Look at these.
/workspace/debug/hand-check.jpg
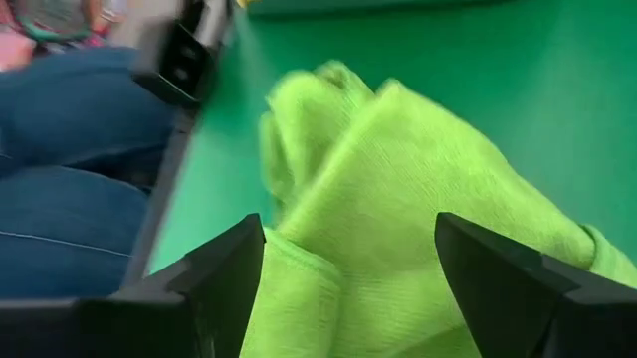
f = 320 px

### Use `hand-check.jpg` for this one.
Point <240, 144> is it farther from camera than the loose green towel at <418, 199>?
yes

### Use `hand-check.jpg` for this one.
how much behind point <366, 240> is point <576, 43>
33 millimeters

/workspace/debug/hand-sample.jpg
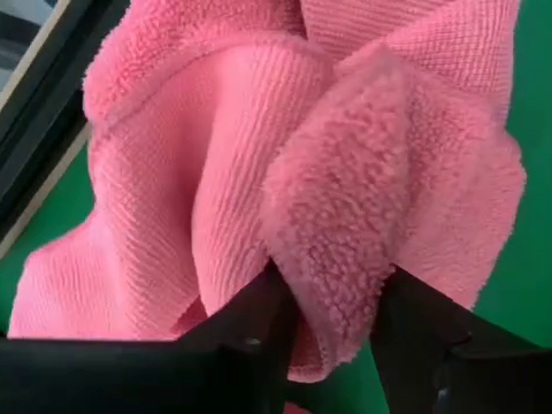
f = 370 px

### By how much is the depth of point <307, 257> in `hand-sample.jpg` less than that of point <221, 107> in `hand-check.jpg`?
164 millimeters

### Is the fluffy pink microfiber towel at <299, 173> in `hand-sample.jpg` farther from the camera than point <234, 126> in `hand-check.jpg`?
no

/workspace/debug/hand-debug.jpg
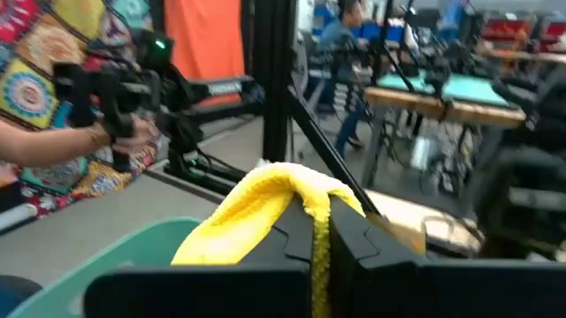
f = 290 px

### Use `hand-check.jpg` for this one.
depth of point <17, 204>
415 millimeters

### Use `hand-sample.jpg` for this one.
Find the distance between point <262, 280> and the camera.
87 millimeters

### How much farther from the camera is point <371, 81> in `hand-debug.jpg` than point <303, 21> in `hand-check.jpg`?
1781 millimeters

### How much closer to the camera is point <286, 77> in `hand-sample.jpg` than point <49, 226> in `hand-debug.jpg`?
1598 millimeters

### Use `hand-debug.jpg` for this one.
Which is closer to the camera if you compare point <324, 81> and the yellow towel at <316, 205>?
the yellow towel at <316, 205>

